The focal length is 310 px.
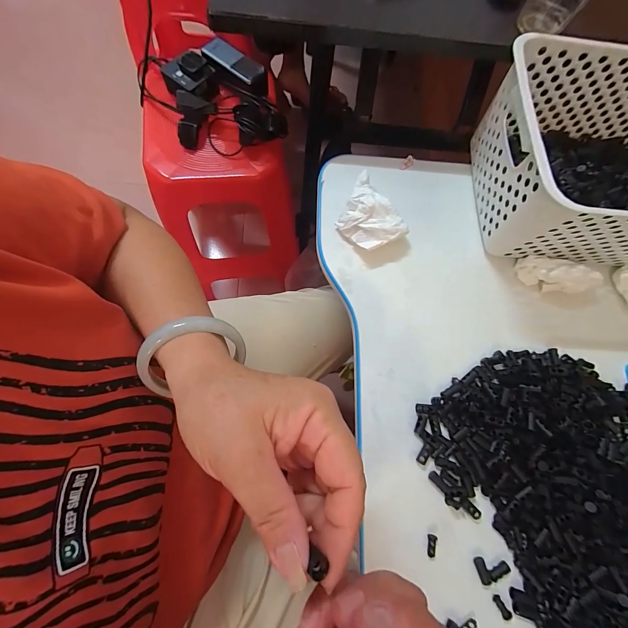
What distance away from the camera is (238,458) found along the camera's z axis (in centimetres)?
13.5

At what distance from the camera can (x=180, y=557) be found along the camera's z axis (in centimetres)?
26.0

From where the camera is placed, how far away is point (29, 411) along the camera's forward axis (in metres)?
0.171

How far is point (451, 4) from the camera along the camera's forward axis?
347 millimetres

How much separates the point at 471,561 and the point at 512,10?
563mm

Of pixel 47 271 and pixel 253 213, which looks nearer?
pixel 47 271

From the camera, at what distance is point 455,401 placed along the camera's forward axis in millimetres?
302

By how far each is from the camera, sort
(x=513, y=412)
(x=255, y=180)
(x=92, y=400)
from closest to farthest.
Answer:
(x=92, y=400) < (x=513, y=412) < (x=255, y=180)

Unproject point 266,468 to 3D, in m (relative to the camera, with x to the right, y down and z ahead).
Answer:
(-0.021, 0.069, 0.137)

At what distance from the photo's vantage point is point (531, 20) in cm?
33.1

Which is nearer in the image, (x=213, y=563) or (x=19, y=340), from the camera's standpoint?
(x=19, y=340)

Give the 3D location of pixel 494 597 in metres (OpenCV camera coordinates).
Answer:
(0.155, 0.244, 0.265)

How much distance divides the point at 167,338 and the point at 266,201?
0.495 m

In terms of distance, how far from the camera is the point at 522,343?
1.086ft

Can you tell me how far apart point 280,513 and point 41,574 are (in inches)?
5.63

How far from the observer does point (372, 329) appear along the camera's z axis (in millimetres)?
326

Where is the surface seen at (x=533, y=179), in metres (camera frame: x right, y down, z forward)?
(0.198, -0.121, 0.277)

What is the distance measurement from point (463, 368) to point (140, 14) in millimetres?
1090

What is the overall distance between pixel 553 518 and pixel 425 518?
0.113 metres

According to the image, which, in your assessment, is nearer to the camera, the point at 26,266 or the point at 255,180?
the point at 26,266

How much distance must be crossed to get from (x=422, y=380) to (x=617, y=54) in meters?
0.398

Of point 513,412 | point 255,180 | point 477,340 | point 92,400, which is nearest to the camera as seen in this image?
point 92,400

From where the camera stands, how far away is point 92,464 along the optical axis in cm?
19.4
